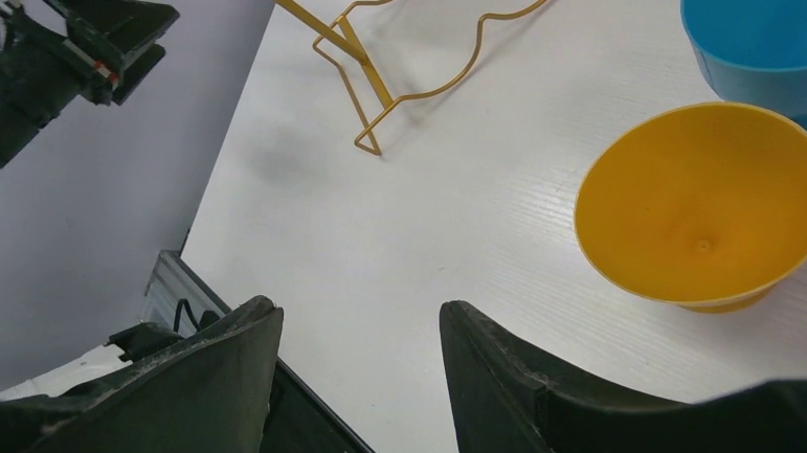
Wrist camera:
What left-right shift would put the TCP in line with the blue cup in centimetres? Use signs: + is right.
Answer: 19.0
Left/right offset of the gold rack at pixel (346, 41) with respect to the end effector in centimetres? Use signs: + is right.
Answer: -1.9
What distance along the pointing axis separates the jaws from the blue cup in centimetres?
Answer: 13.9
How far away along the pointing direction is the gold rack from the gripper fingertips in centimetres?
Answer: 36.9
